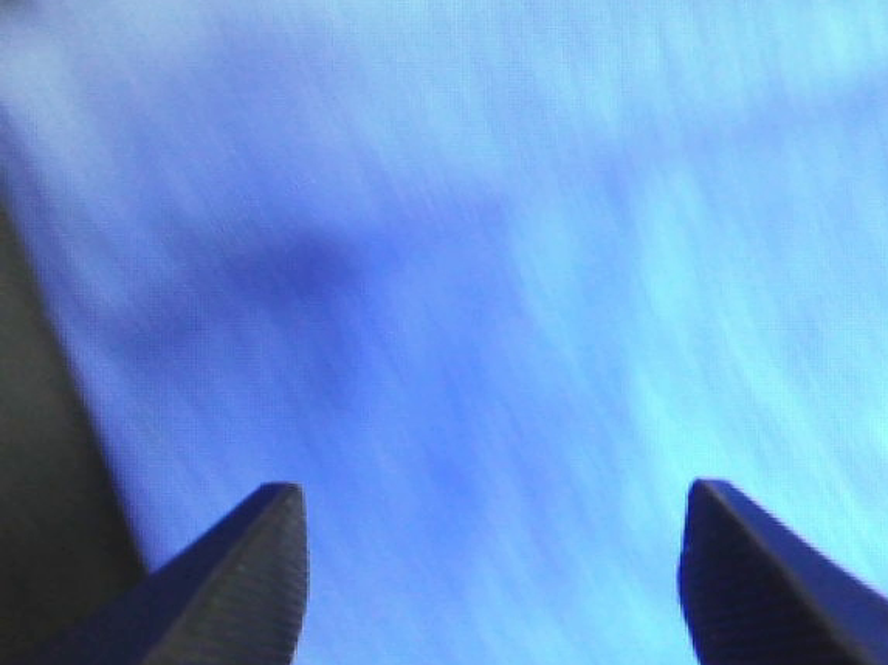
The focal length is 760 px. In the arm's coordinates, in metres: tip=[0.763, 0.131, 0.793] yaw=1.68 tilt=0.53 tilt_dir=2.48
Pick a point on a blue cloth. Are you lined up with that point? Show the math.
Blue cloth: at (490, 272)
Going straight down, the gripper lands at: (387, 471)
Offset right in the picture ~ 0.025 m
Offset up in the picture ~ 0.048 m
Picture right, in the arm's axes = (cos(yaw), sin(yaw)) = (cos(1.68), sin(1.68)) = (-0.109, 0.994)
Picture up, in the arm's axes = (-sin(yaw), cos(yaw)) = (-0.994, -0.109)
Move = offset right * picture right + offset up * picture up = 0.025 * (-0.109, 0.994) + 0.048 * (-0.994, -0.109) = (-0.050, 0.020) m
Goal = tip + move = (0.763, 0.131) + (-0.050, 0.020) = (0.713, 0.151) m
Length of the move = sqrt((-0.050)**2 + 0.020**2) = 0.054 m
Lined up (within 0.02 m)? 0.054 >= 0.02, so no
